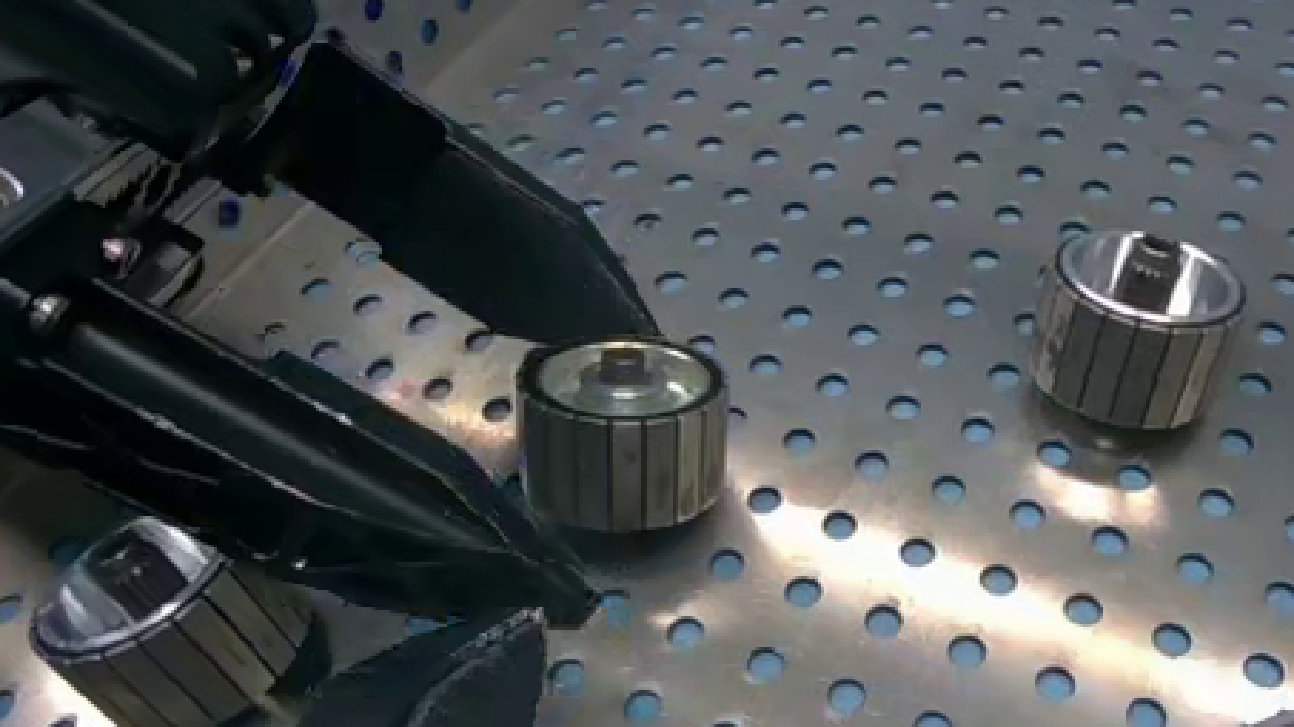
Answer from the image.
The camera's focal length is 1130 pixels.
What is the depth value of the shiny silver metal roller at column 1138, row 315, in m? roughly 0.206 metres
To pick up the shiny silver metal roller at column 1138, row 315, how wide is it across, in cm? roughly 3.4 centimetres
